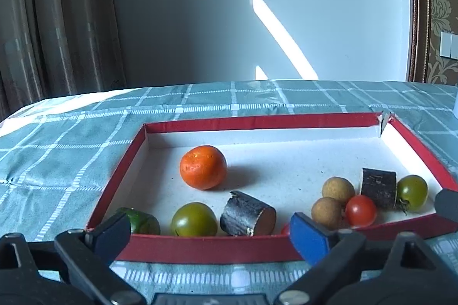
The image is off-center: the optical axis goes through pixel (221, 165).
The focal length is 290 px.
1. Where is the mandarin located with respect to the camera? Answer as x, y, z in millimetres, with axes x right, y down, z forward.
[-7, 18, 264]
